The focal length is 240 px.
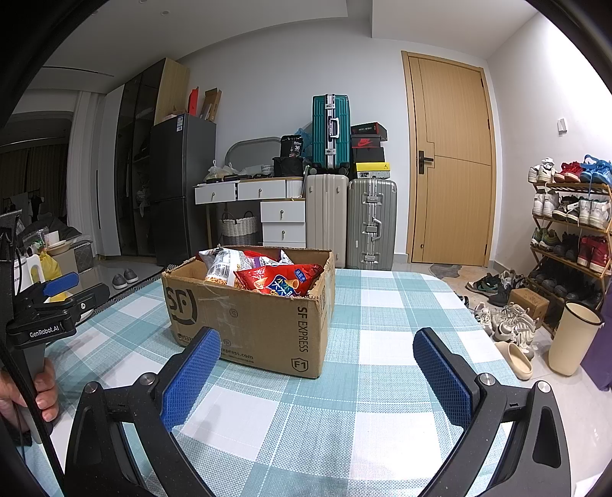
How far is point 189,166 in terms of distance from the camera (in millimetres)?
1914

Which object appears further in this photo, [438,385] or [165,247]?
[165,247]

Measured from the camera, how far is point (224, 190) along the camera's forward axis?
186.2 cm

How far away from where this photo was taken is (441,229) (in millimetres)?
2252

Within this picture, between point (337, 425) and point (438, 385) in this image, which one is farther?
point (337, 425)

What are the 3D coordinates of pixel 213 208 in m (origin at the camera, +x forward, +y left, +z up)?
(2.117, 1.022, 0.558)

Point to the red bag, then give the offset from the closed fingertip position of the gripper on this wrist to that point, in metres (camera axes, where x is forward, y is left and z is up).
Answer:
[279, 281], offset (0.129, 0.042, 0.018)

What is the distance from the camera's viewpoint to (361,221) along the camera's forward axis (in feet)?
5.711

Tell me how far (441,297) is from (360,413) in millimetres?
336

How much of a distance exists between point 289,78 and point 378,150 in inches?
54.44

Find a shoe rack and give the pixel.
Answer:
(570, 229)

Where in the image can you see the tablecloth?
(383, 306)

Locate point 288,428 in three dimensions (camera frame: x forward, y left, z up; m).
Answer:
(0.175, 0.026, -0.149)

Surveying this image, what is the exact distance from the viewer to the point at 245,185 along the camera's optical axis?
184.1 cm

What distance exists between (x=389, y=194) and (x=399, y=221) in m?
0.704

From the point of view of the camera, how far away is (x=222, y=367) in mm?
251

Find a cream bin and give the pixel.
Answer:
(572, 337)

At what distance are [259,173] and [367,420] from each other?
2274 mm

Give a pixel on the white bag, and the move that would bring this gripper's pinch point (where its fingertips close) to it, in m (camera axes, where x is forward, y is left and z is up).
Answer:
(222, 266), offset (0.141, 0.116, 0.034)

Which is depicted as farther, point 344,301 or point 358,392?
point 344,301

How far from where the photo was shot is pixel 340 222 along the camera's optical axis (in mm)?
1784

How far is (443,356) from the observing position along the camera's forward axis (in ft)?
0.237
